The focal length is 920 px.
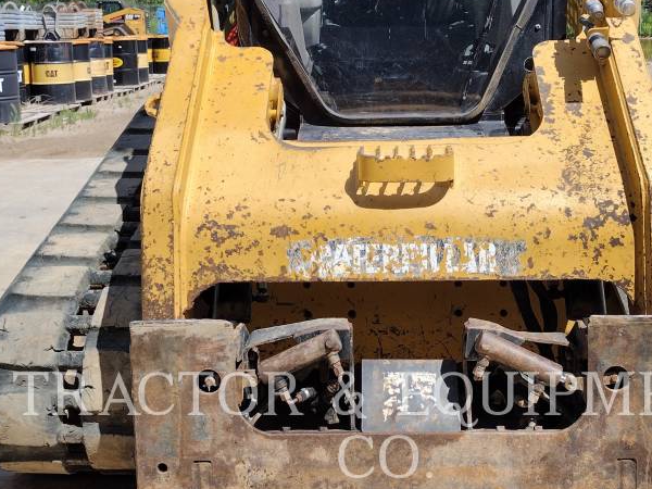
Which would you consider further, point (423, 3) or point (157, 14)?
point (157, 14)

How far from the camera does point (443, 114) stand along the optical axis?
354 centimetres

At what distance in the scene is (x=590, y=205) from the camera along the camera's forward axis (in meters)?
2.78

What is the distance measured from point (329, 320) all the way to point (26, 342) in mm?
1113

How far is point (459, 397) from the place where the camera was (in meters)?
2.82

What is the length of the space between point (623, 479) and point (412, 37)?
5.89 feet

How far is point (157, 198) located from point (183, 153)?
0.62 ft

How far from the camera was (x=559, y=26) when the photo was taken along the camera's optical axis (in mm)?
3566

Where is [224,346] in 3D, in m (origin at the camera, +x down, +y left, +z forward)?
(0.29, 0.29, 2.70)

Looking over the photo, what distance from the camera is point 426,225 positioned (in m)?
2.79

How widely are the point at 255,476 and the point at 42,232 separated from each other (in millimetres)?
4761

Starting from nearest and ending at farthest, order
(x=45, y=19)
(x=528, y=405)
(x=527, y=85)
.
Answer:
(x=528, y=405)
(x=527, y=85)
(x=45, y=19)

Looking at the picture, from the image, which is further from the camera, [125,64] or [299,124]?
[125,64]

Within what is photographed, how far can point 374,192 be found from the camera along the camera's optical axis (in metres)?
2.81

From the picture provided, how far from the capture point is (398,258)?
2.80 meters

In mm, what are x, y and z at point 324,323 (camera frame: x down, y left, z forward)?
(232, 4, 2809)

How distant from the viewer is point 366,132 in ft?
11.4

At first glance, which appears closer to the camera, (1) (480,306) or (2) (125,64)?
(1) (480,306)

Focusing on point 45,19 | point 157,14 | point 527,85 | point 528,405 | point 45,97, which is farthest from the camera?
point 157,14

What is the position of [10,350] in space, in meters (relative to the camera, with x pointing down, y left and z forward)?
(0.35, 1.07, 3.24)

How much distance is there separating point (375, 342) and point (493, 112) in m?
1.02

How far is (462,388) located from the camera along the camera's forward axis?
2829mm

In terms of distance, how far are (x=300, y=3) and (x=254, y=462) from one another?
1.77 metres
